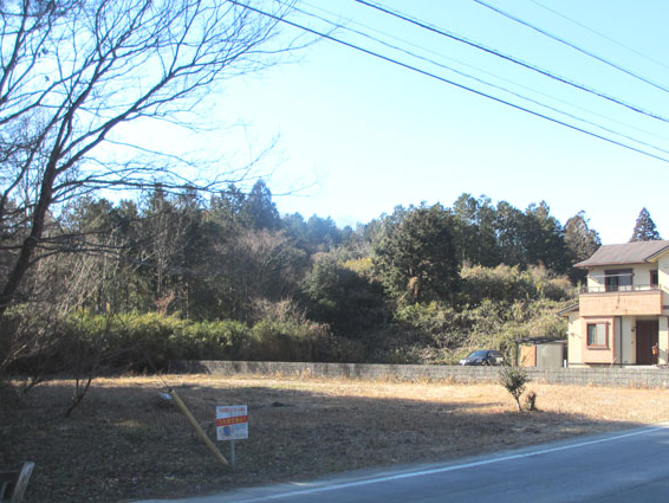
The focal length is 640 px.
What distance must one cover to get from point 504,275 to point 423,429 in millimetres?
35969

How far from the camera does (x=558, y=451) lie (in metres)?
11.3

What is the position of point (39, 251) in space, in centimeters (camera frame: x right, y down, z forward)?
(-536, 0, 1158)

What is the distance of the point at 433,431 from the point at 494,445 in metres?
1.87

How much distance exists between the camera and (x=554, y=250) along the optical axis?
6896 centimetres

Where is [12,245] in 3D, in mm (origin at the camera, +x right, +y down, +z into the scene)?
(-5559, -101, 10989)

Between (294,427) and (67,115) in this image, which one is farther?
(294,427)

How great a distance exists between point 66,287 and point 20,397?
2421mm

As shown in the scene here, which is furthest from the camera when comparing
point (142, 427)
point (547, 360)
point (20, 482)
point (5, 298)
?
point (547, 360)

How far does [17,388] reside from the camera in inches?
520

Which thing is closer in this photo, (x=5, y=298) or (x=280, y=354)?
(x=5, y=298)

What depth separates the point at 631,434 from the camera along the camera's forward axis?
43.5ft

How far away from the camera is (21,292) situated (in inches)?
446

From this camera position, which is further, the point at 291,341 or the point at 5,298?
the point at 291,341

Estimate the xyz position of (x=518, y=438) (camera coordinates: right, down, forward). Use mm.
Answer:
(3730, 3791, 12906)

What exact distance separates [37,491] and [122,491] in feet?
3.55

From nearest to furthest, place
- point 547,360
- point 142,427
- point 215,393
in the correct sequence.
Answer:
point 142,427 < point 215,393 < point 547,360

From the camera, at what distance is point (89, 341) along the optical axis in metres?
14.9

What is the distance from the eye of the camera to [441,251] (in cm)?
4627

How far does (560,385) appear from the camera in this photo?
2630 cm

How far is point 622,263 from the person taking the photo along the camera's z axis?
37.4 meters

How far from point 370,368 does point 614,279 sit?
1663cm

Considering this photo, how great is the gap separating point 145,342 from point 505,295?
87.1ft
